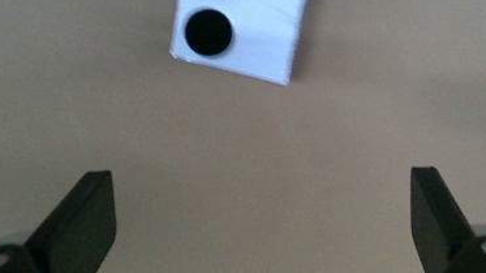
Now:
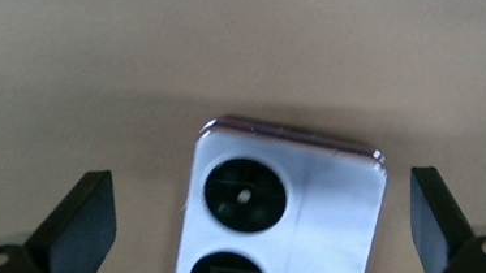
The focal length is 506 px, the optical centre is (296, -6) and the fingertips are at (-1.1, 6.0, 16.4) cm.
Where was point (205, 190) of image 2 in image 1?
out of view
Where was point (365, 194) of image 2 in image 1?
out of view
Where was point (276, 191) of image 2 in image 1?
out of view
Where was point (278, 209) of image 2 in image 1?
out of view
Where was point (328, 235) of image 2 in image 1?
[274, 0]
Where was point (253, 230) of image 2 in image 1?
out of view
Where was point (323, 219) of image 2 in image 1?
out of view
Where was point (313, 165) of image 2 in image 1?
out of view
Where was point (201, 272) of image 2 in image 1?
[192, 23]
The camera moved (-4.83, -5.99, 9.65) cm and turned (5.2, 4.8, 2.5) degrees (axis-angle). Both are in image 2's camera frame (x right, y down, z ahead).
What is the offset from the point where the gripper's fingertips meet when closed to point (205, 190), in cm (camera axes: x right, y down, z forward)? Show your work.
Same point in image 1: out of view, so can't triangulate
Depth ≈ 18.7 cm
Right of the camera = (x - centre x) × depth / focal length = (205 - 296) × 18.7 / 506 = -3.4 cm
Down from the camera = (y - centre y) × depth / focal length = (190 - (-6)) × 18.7 / 506 = 7.2 cm
From the fingertips = (right, down, depth) - fingertips = (-3.4, 7.2, 18.7) - (-1.1, 6.0, 16.4) = (-2.3, 1.2, 2.3) cm
Would closing now pinch that exact spot? no
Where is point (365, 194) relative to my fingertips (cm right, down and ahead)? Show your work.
Same point in image 1: out of view, so can't triangulate
Depth ≈ 18.5 cm
Right of the camera = (x - centre x) × depth / focal length = (365 - 296) × 18.5 / 506 = 2.5 cm
Down from the camera = (y - centre y) × depth / focal length = (194 - (-6)) × 18.5 / 506 = 7.3 cm
From the fingertips = (right, down, depth) - fingertips = (2.5, 7.3, 18.5) - (-1.1, 6.0, 16.4) = (3.6, 1.3, 2.1) cm
Would closing now pinch that exact spot? no
